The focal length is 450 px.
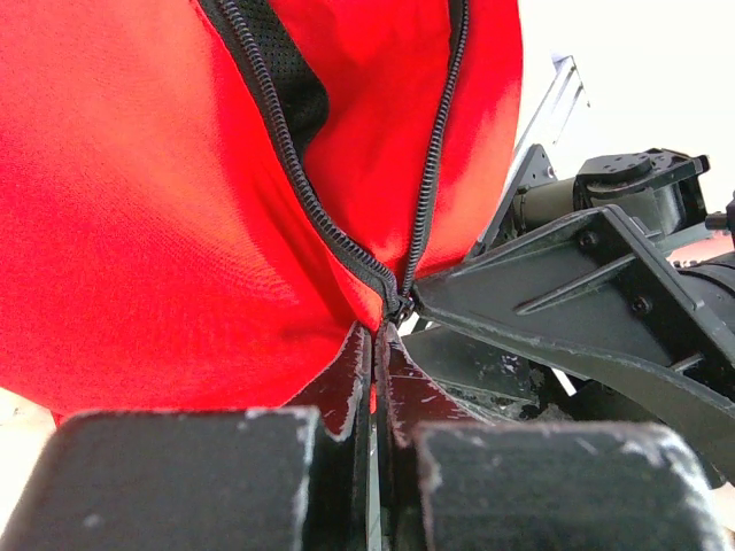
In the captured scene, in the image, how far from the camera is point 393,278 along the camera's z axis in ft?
0.48

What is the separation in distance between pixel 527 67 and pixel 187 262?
48.2cm

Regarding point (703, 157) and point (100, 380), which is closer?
point (100, 380)

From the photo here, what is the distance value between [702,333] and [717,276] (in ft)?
0.18

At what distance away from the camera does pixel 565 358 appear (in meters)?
0.14

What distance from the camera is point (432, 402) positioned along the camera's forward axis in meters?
0.08

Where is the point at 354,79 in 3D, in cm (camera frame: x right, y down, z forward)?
(-0.8, -8.2, 18.7)

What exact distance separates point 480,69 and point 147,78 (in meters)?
0.13

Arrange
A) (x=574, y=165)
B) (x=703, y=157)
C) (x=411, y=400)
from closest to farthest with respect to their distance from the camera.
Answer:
(x=411, y=400) → (x=703, y=157) → (x=574, y=165)

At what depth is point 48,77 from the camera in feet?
0.51

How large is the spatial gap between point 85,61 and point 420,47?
12.3 centimetres

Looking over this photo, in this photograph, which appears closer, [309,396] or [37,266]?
[309,396]

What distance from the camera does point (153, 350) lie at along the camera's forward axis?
17.3 cm

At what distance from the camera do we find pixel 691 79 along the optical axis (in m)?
0.56

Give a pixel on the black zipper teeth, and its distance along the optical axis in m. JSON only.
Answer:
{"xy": [427, 184], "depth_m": 0.146}

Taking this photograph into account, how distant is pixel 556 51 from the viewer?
588 mm

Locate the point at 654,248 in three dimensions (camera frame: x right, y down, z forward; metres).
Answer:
(0.097, -0.010, 0.154)

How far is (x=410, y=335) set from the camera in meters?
0.19
